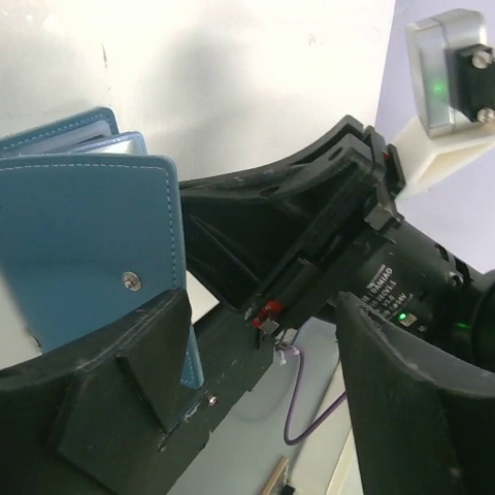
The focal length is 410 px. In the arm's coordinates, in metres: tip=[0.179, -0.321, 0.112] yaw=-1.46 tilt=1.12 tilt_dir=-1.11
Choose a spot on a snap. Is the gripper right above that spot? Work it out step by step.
Snap: pixel (129, 278)
Going straight down, the gripper lands at: (68, 230)
Gap right in the image ≈ -0.021 m, after correcting for the viewing angle (in raw pixels, the point is right of the landing spot)
Gap up in the image ≈ 0.007 m, after correcting for the viewing angle (in raw pixels, the point is below the landing spot)
Image right, in the arm's axes = (cos(yaw), sin(yaw)) = (cos(-1.46), sin(-1.46)) = (0.111, -0.994)
Image up, in the arm's axes = (-sin(yaw), cos(yaw)) = (0.994, 0.111)
Move = gap right × image right + gap up × image up = -0.021 × (0.111, -0.994) + 0.007 × (0.994, 0.111) = (0.005, 0.022) m
New position = tip + move = (0.179, -0.321) + (0.005, 0.022) = (0.184, -0.299) m
Length of the move = √(0.005² + 0.022²) = 0.023 m
Lined up (within 0.02 m)? 0.023 ≥ 0.02, so no
